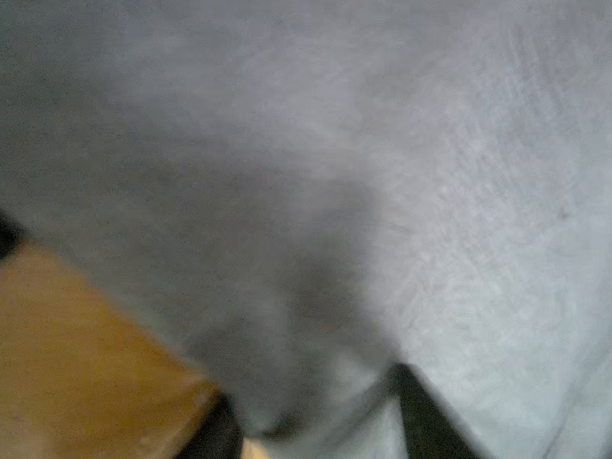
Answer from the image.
**Question:** Please report the distance between the lens and point (x=46, y=404).
**Answer:** Roughly 0.077 m.

**Question:** the depth at point (x=547, y=54)?
**Answer:** Roughly 0.088 m.

**Question:** Find the distance between point (x=592, y=195) and the camera.
**Answer:** Roughly 0.110 m.

**Question:** Camera-to-point (x=112, y=337) range?
**Answer:** Roughly 0.082 m.

**Question:** Depth to point (x=22, y=351), please.
**Answer:** Roughly 0.073 m.

**Question:** Calculate the distance from point (x=592, y=195) to point (x=406, y=404).
**Answer:** Roughly 0.120 m.

**Question:** What distance separates point (x=218, y=438) from the camera?
**Answer:** Roughly 0.065 m.

**Question:** what's the real distance point (x=218, y=438) to point (x=547, y=54)
**Answer:** Roughly 0.153 m.

